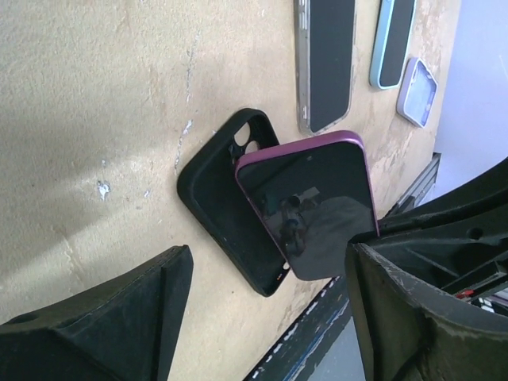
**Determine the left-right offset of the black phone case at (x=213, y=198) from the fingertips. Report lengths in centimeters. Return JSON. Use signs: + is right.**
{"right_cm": -3.8}

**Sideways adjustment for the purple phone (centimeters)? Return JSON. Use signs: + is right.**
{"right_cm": 1.6}

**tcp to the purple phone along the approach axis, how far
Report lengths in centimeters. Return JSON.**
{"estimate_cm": 5.1}

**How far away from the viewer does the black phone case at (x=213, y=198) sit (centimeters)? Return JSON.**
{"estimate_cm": 21.1}

